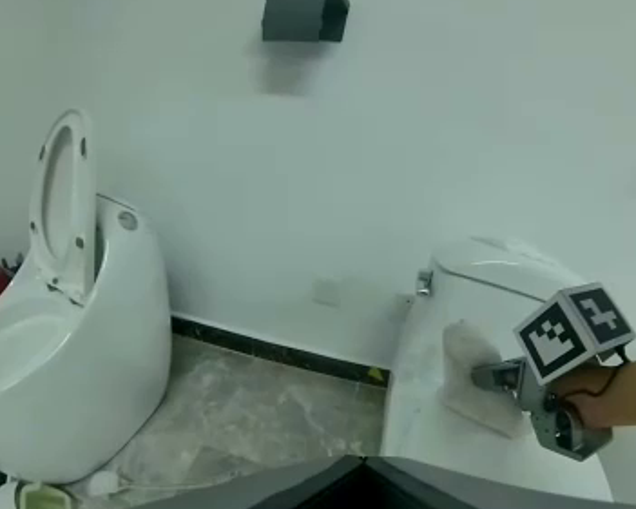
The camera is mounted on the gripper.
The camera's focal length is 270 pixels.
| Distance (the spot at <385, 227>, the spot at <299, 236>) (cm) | 24.9 |
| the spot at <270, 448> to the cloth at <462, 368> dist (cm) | 65.3 |
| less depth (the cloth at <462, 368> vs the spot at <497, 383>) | spot at <497, 383> |
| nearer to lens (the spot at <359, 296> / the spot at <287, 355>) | spot at <359, 296> |
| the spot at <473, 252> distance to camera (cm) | 43.3 |
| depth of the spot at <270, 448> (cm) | 67.9 |
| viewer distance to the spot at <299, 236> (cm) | 82.2 |
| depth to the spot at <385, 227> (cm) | 74.2 |
